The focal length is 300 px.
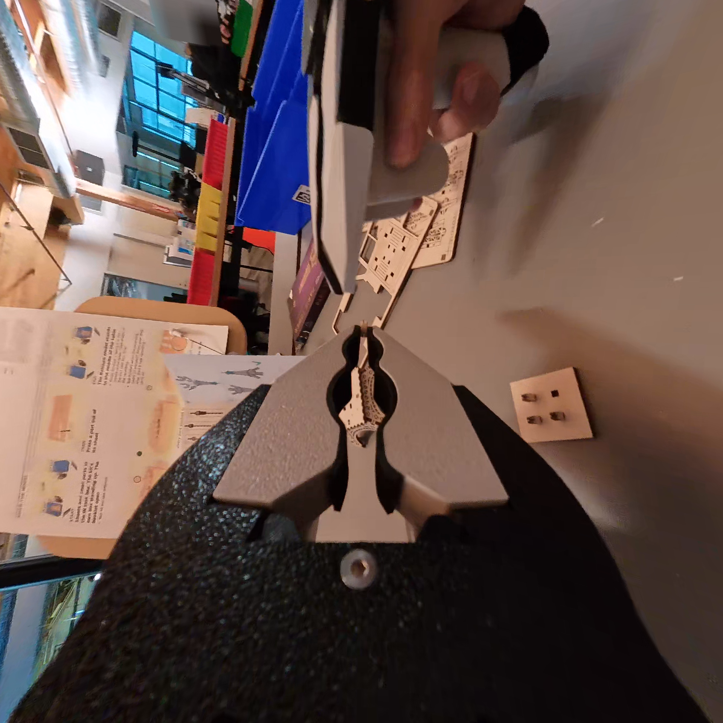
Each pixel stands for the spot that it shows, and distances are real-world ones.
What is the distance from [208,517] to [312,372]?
52 millimetres

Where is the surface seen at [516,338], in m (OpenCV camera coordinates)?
(0.086, -0.013, 0.168)

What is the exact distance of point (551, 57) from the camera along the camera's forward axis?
0.169m

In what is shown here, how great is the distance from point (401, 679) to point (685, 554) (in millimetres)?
130

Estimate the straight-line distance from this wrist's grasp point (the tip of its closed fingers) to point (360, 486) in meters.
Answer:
0.187

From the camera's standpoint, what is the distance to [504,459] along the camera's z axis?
73 millimetres

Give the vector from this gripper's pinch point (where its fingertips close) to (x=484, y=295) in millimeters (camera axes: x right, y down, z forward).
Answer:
(77, -27, 37)

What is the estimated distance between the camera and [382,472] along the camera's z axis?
0.246 feet

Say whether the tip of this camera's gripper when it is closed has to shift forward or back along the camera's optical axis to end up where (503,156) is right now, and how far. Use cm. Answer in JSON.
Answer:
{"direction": "forward", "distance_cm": 3.5}

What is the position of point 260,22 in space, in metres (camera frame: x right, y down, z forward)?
(-0.800, -2.675, 2.390)

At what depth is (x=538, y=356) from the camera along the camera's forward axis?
0.517 feet

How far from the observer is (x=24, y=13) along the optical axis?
12.252ft

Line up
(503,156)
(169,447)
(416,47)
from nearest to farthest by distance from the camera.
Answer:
1. (416,47)
2. (503,156)
3. (169,447)

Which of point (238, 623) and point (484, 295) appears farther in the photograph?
point (484, 295)

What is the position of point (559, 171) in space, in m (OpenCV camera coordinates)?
(0.103, -0.099, 0.158)

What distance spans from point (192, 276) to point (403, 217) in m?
1.703

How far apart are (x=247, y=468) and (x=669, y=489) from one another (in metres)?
0.147

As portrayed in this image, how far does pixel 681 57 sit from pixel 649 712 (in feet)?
0.677

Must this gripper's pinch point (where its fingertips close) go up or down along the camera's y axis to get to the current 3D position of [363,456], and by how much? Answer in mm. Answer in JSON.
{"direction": "down", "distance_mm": 104}

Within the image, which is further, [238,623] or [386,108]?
[386,108]

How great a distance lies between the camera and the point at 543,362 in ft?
0.508

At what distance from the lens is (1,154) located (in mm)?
3759

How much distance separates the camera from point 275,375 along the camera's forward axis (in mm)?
365

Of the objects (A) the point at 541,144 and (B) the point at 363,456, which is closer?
(A) the point at 541,144

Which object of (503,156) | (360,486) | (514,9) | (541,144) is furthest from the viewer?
(360,486)

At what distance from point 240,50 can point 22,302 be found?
4.978 m

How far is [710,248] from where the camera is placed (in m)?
0.109
